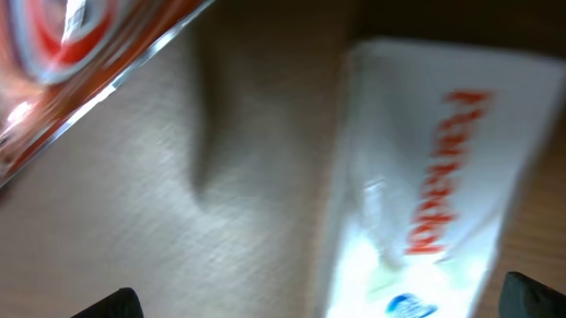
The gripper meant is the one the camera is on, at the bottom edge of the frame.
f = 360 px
Give me the depth of the wrapper @ <57, 39>. (in centimeters) Spell it out.
Answer:
seven centimetres
which way to nudge the arm for the wrapper @ <57, 39>, left or right
Answer:
left
From the wrist camera's point of view, how high or low is the wrapper @ <57, 39> relative to the gripper's aim in centimeters? Spell it out.
Answer:
seven centimetres up
